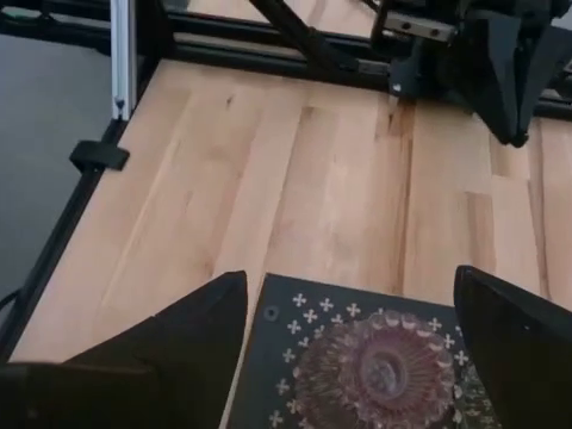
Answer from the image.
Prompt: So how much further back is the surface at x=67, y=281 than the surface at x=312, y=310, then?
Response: around 148mm

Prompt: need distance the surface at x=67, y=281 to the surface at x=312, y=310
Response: around 269mm

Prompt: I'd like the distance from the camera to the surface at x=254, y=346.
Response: around 224mm

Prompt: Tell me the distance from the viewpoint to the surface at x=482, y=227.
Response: around 395mm

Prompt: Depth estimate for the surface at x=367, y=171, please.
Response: around 432mm

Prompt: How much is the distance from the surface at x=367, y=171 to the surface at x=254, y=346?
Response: around 267mm

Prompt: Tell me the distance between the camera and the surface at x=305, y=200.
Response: around 416mm

